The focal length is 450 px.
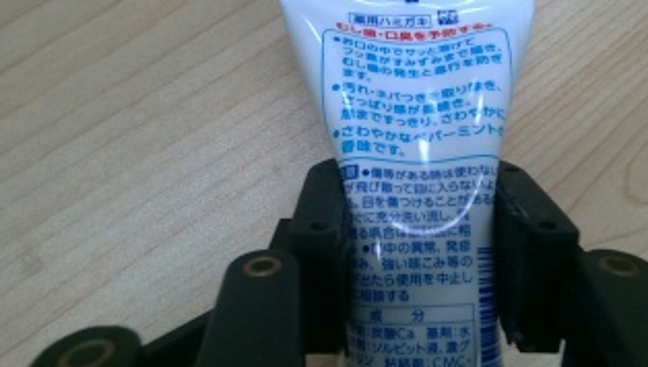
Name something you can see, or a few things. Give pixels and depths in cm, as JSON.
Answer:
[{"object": "white toothpaste tube", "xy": [407, 108], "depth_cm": 8.6}]

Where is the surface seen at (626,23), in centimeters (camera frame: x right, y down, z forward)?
(8.6, -4.6, 11.8)

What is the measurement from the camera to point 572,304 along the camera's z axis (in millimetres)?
69

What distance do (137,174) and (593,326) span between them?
11.0 centimetres

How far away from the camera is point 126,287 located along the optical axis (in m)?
0.122

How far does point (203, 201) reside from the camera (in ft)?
0.402

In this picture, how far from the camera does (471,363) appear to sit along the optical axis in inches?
3.11

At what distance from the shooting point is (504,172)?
8.9 cm

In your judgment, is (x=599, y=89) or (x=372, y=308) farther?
(x=599, y=89)

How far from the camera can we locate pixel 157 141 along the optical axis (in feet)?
0.408

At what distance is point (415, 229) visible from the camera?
8.3cm

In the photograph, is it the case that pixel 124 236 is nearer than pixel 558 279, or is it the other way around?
pixel 558 279

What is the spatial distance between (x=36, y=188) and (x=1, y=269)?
0.022 meters

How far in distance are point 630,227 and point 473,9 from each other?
0.077 m

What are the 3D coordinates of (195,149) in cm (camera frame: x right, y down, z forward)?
(-3.4, -0.9, 12.4)

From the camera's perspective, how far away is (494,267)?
83 millimetres

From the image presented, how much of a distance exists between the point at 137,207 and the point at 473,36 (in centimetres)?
9.4

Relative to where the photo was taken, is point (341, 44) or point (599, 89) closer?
point (341, 44)
